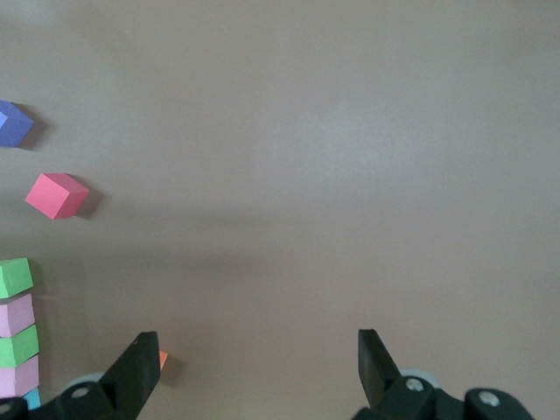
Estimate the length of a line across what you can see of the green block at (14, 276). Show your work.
Actual span ≈ 6.3 cm
Endpoints: (12, 260), (16, 293)
Span in pixels = √((16 - 12)² + (293 - 260)²) = 33 px
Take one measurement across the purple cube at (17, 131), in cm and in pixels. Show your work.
Actual span ≈ 7.0 cm
Endpoints: (17, 108), (17, 146)
Span in pixels = 146 - 108 = 38 px
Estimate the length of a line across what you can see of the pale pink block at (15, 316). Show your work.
Actual span ≈ 6.9 cm
Endpoints: (12, 297), (18, 332)
Span in pixels = √((18 - 12)² + (332 - 297)²) = 36 px
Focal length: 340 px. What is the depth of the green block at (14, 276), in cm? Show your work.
Distance = focal length × actual span / span in pixels = 340 × 6.3 / 33 = 64.9 cm
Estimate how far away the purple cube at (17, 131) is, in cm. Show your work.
Distance = focal length × actual span / span in pixels = 340 × 7.0 / 38 = 62.6 cm
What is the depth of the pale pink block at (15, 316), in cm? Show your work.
Distance = focal length × actual span / span in pixels = 340 × 6.9 / 36 = 65.2 cm
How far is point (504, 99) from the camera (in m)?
0.60
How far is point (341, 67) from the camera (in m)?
0.60
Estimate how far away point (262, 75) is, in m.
0.61
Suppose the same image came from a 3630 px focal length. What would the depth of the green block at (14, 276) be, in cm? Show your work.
Distance = focal length × actual span / span in pixels = 3630 × 6.3 / 33 = 693.0 cm
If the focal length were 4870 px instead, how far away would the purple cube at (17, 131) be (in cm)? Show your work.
Distance = focal length × actual span / span in pixels = 4870 × 7.0 / 38 = 897.1 cm
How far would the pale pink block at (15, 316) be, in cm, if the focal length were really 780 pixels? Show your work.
Distance = focal length × actual span / span in pixels = 780 × 6.9 / 36 = 149.5 cm
